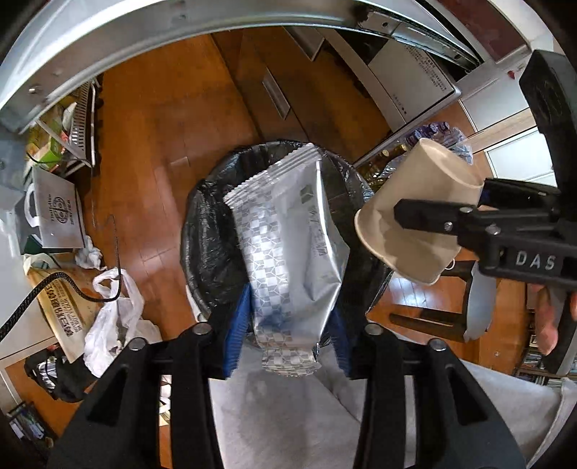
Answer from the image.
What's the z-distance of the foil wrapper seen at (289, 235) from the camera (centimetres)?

The foil wrapper seen at (289, 235) sits about 10.9 cm away.

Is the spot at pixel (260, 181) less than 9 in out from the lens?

Yes.

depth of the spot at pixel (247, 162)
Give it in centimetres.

It's about 27.4 cm away.

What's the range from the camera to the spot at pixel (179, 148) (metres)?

Around 0.710 m.

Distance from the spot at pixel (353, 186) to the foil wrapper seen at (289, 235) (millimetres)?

About 230 mm, straight-line.

